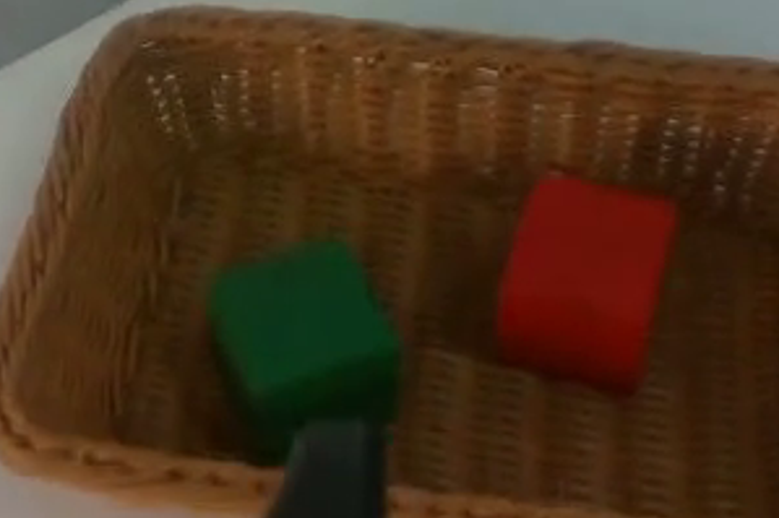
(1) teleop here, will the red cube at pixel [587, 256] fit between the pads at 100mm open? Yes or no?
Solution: yes
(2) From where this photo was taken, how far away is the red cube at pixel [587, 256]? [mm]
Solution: 520mm or so.
